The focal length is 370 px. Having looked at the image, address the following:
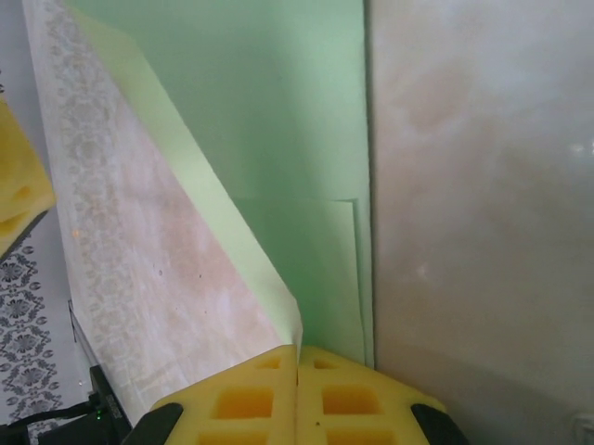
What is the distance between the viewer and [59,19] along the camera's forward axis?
0.29 meters

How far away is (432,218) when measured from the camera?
6.5 cm

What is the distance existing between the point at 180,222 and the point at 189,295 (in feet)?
0.11

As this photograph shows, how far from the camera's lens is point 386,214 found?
0.237 ft

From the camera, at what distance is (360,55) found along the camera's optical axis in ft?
0.23

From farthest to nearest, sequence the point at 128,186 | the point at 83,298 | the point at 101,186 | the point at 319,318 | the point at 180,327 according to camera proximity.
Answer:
1. the point at 83,298
2. the point at 101,186
3. the point at 128,186
4. the point at 180,327
5. the point at 319,318

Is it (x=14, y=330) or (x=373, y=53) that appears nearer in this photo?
(x=373, y=53)

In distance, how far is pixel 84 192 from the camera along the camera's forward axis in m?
0.32

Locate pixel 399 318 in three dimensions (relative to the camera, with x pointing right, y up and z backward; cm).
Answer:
(2.1, -1.9, -7.4)

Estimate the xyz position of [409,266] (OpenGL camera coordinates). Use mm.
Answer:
(22, -8, -70)

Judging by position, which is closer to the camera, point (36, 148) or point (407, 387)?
point (407, 387)

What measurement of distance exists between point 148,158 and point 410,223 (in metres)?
0.14

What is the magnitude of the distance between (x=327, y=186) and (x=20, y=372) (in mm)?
695

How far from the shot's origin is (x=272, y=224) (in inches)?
3.85

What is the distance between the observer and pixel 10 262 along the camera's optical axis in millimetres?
530

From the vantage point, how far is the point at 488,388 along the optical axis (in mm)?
61

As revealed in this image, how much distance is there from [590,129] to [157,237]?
0.571 feet
